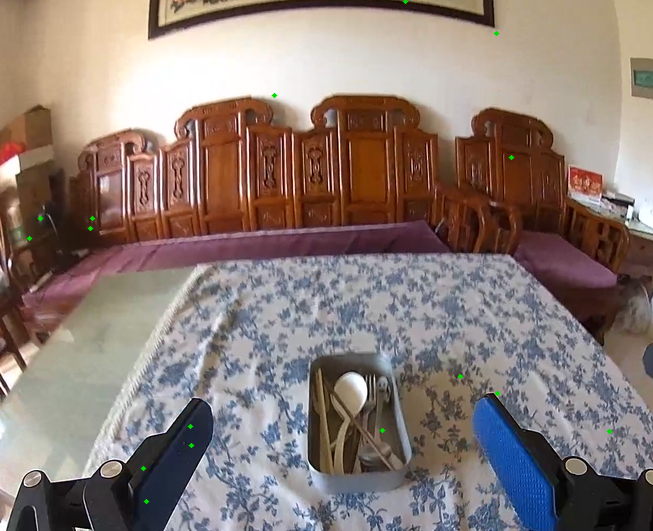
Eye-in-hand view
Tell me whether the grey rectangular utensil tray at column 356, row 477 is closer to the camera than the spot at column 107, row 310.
Yes.
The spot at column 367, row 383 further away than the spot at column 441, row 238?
No.
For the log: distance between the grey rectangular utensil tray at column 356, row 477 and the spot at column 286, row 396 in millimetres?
203
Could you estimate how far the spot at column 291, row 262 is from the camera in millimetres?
930
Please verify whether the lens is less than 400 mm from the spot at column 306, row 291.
No.
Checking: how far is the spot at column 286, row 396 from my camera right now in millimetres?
478
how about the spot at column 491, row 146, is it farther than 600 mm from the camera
Yes.
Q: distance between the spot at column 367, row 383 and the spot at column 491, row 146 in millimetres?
1498
